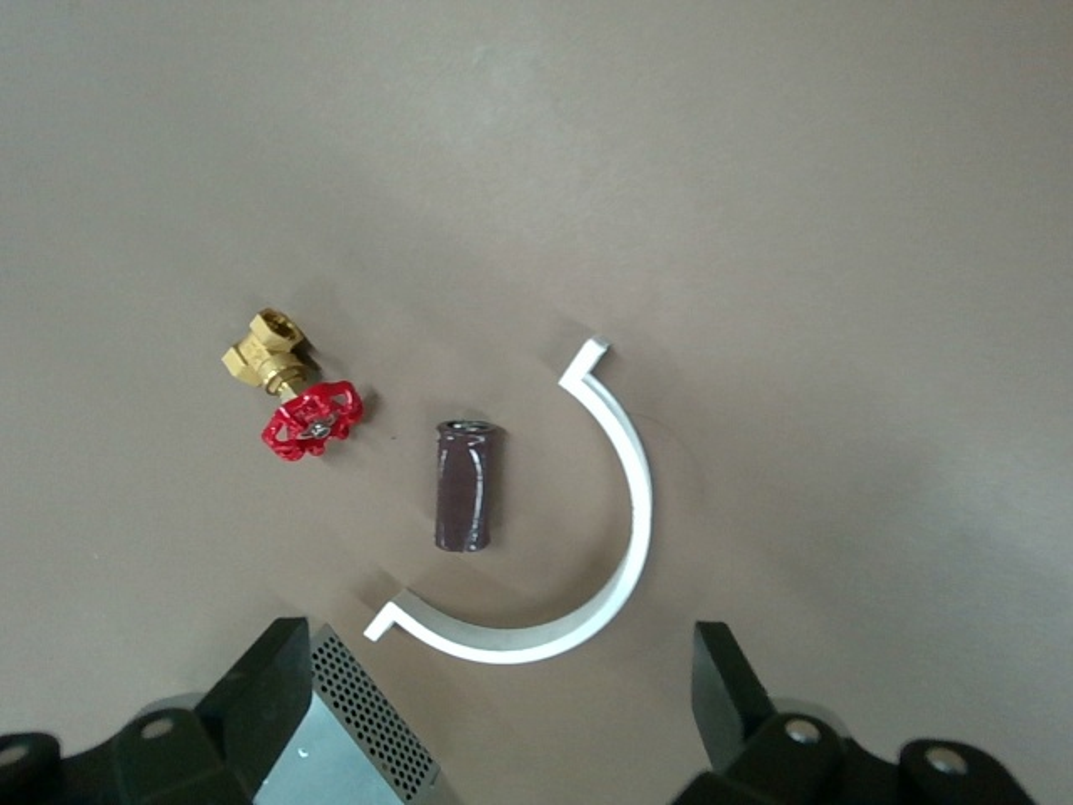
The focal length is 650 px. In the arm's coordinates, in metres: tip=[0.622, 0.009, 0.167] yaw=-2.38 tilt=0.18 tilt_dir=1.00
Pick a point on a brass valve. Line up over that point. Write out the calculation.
Brass valve: at (290, 389)
Where the gripper would land: (581, 487)
Offset right in the picture ≈ -0.143 m
Offset up in the picture ≈ 0.053 m
Picture right, in the arm's axes = (cos(yaw), sin(yaw)) = (cos(-2.38), sin(-2.38)) = (-0.724, -0.690)
Picture up, in the arm's axes = (-sin(yaw), cos(yaw)) = (0.690, -0.724)
Move = offset right * picture right + offset up * picture up = -0.143 * (-0.724, -0.690) + 0.053 * (0.690, -0.724) = (0.140, 0.060) m
Goal = tip + move = (0.622, 0.009) + (0.140, 0.060) = (0.762, 0.069) m
Distance to move = sqrt(0.140^2 + 0.060^2) = 0.152 m
Lined up to begin with (within 0.02 m)? 0.152 >= 0.02, so no
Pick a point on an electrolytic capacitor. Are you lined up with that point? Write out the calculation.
Electrolytic capacitor: at (466, 483)
Where the gripper would land: (581, 487)
Offset right in the picture ≈ -0.053 m
Offset up in the picture ≈ 0.007 m
Picture right, in the arm's axes = (cos(yaw), sin(yaw)) = (cos(-2.38), sin(-2.38)) = (-0.724, -0.690)
Picture up, in the arm's axes = (-sin(yaw), cos(yaw)) = (0.690, -0.724)
Move = offset right * picture right + offset up * picture up = -0.053 * (-0.724, -0.690) + 0.007 * (0.690, -0.724) = (0.043, 0.032) m
Goal = tip + move = (0.622, 0.009) + (0.043, 0.032) = (0.665, 0.041) m
Distance to move = sqrt(0.043^2 + 0.032^2) = 0.054 m
Lined up (within 0.02 m)? 0.054 >= 0.02, so no
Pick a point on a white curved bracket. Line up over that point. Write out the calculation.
White curved bracket: at (611, 599)
Where the gripper would land: (581, 487)
Offset right in the picture ≈ 0.016 m
Offset up in the picture ≈ -0.050 m
Picture right, in the arm's axes = (cos(yaw), sin(yaw)) = (cos(-2.38), sin(-2.38)) = (-0.724, -0.690)
Picture up, in the arm's axes = (-sin(yaw), cos(yaw)) = (0.690, -0.724)
Move = offset right * picture right + offset up * picture up = 0.016 * (-0.724, -0.690) + (-0.050) * (0.690, -0.724) = (-0.046, 0.025) m
Goal = tip + move = (0.622, 0.009) + (-0.046, 0.025) = (0.576, 0.034) m
Distance to move = sqrt((-0.046)^2 + 0.025^2) = 0.052 m
Lined up to begin with (within 0.02 m)? 0.052 >= 0.02, so no
